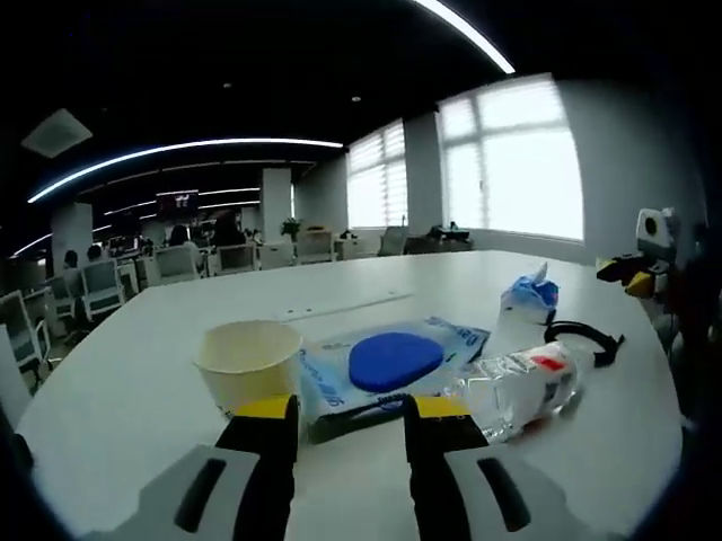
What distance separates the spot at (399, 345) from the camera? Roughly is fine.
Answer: The depth is 26 cm.
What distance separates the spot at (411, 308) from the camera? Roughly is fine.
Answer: The depth is 43 cm.
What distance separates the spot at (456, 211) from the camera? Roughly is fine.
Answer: The depth is 255 cm.
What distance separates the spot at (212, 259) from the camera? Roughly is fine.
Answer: The depth is 232 cm.
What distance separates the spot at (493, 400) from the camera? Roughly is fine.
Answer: The depth is 14 cm.
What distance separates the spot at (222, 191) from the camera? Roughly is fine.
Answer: The depth is 434 cm.
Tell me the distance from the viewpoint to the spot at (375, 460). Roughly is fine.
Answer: Roughly 13 cm.
